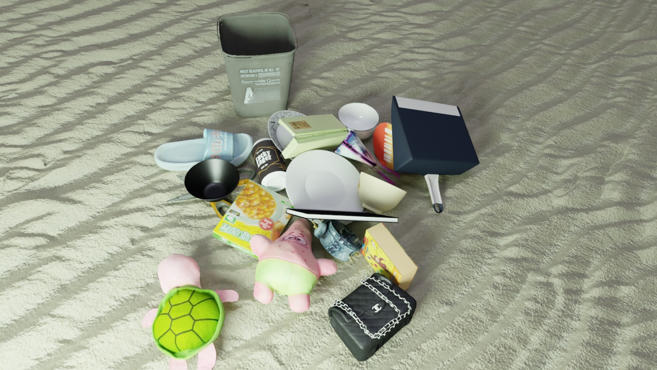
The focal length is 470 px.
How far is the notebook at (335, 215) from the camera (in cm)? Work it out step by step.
Edges: (288, 213), (397, 218)
True size: about 23.8 cm
Size in pixels = sqrt((397 - 288)^2 + (218 - 213)^2) = 109 px
Distance = focal length * true size / size in pixels = 470 * 23.8 / 109 = 102.6 cm
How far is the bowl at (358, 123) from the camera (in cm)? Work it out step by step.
Edges: (340, 107), (372, 134)
True size: about 11.5 cm
Size in pixels = sqrt((372 - 340)^2 + (134 - 107)^2) = 42 px
Distance = focal length * true size / size in pixels = 470 * 11.5 / 42 = 128.7 cm
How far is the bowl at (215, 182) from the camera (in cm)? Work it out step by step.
Edges: (184, 180), (239, 180)
True size: about 12.8 cm
Size in pixels = 239 - 184 = 55 px
Distance = focal length * true size / size in pixels = 470 * 12.8 / 55 = 109.4 cm
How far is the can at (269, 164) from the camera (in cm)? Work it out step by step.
Edges: (263, 138), (277, 191)
True size: about 13.6 cm
Size in pixels = sqrt((277 - 263)^2 + (191 - 138)^2) = 55 px
Distance = focal length * true size / size in pixels = 470 * 13.6 / 55 = 116.2 cm
